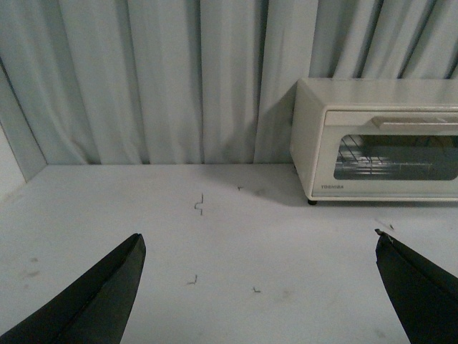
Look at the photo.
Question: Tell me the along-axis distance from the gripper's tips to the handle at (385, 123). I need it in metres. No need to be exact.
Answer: 0.33 metres.

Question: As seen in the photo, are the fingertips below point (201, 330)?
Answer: No.

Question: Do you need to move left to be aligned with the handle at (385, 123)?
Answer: No.

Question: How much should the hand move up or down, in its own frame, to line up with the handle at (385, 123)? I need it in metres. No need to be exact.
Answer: Down by 0.07 metres.

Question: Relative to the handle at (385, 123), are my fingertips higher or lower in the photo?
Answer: Lower.

